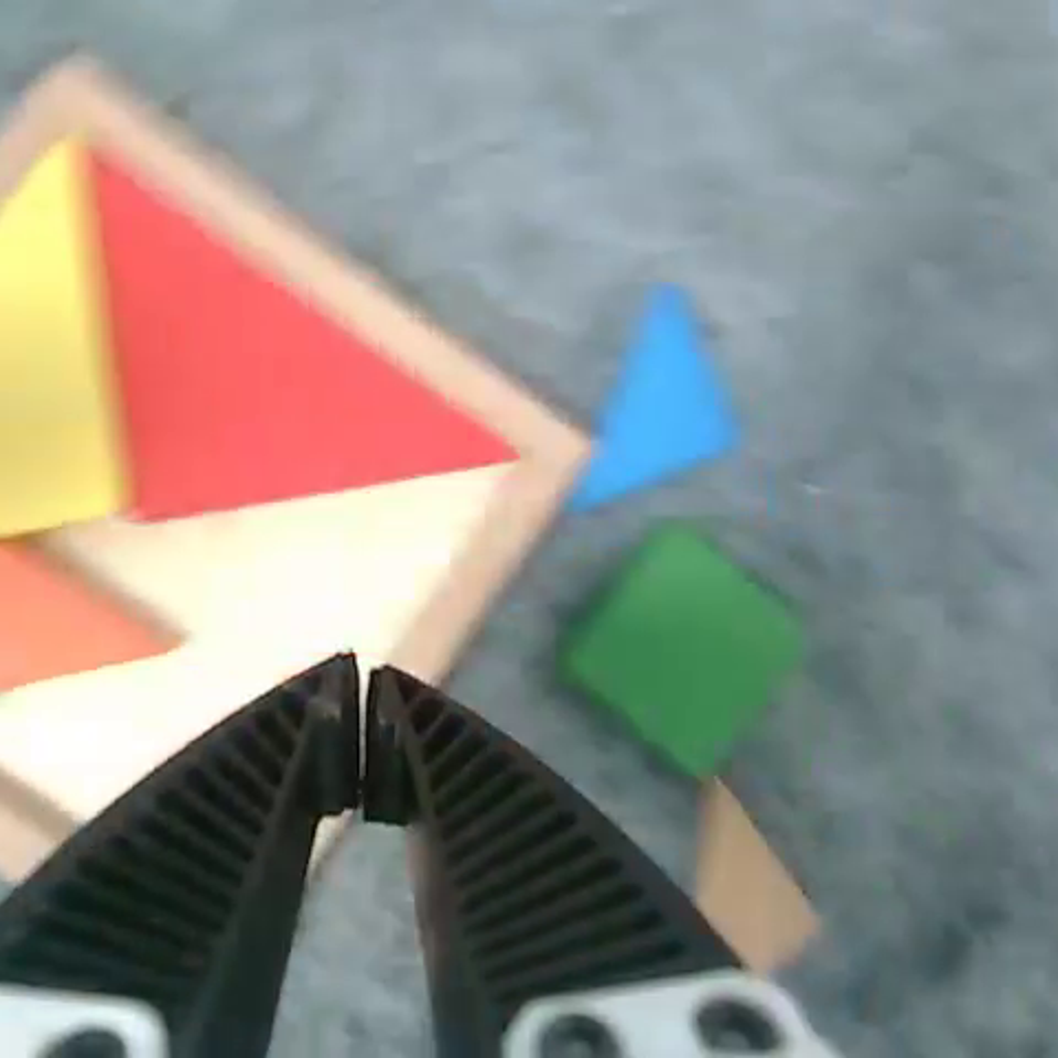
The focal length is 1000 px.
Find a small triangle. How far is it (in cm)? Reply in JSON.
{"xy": [662, 406], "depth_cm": 18.5}
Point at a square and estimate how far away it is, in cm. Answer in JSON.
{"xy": [679, 644], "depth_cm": 18.2}
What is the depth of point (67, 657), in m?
0.174
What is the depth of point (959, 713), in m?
0.196
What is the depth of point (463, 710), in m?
0.113
